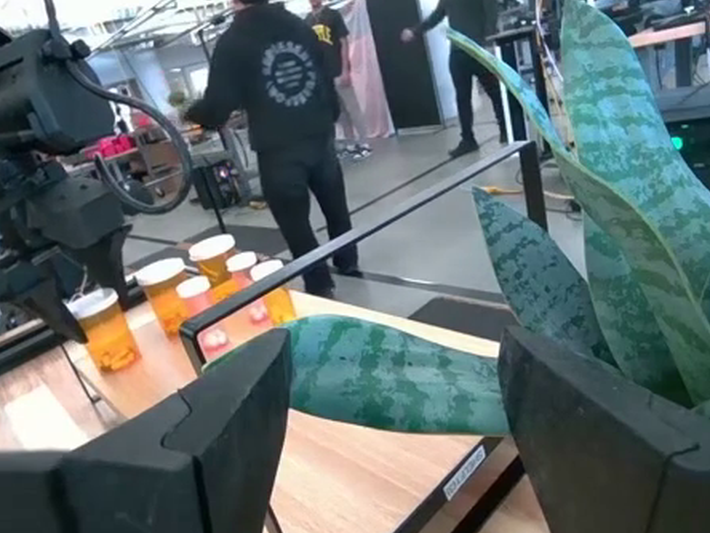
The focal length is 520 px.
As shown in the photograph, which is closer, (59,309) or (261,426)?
(261,426)

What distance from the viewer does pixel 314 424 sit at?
31.0 cm

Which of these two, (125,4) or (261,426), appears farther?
(125,4)

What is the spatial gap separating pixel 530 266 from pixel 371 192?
12.453 feet

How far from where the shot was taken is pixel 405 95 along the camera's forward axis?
204.82 inches

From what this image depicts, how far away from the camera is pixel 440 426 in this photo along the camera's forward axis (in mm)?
120

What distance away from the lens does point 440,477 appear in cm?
25.0

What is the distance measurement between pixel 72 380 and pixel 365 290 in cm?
211.0

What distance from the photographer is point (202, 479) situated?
62 millimetres

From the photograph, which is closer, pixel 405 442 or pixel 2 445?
pixel 405 442

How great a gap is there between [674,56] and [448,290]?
225.5 cm

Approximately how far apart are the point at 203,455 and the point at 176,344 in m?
0.428

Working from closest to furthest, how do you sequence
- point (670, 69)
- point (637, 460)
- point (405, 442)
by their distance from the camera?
point (637, 460) → point (405, 442) → point (670, 69)

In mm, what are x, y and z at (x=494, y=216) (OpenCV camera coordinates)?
(45, -16, 169)

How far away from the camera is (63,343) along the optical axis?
2.126 feet

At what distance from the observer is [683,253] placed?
6.21 inches

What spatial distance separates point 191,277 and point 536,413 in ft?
1.659

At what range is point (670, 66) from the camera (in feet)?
10.811

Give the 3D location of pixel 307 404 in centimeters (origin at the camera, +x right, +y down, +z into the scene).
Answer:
(-1.0, 3.0, 11.6)

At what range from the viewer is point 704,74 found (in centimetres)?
310.4

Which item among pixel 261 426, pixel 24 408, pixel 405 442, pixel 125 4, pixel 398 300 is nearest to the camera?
pixel 261 426

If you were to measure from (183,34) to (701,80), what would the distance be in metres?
4.002

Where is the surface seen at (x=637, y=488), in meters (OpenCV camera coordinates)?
(0.034, 0.027, 0.063)
